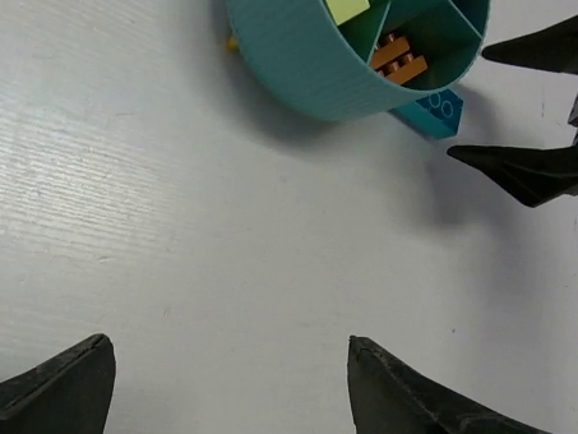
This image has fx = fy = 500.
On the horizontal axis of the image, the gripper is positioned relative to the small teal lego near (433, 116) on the left.
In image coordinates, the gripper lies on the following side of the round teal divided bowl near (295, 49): left.
